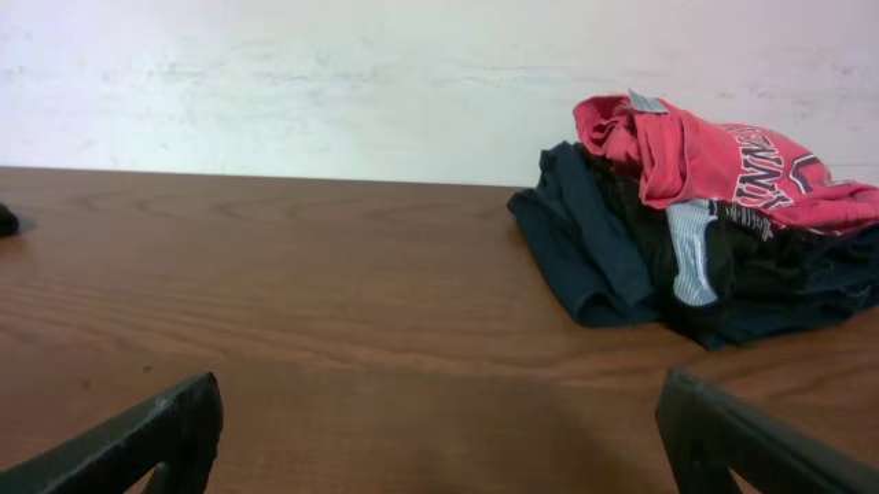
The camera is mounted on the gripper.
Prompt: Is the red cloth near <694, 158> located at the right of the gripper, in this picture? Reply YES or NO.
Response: YES

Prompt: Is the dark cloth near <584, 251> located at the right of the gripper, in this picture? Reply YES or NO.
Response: YES

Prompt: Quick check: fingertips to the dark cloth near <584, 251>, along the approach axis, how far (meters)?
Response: 0.292 m

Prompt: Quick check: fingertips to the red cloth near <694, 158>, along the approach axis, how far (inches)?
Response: 12.1 in

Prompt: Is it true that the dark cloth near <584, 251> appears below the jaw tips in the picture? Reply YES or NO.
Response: NO

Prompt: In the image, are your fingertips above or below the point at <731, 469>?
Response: above

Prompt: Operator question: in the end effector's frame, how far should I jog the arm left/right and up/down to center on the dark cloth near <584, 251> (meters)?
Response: 0.132 m to the right, 0.101 m down

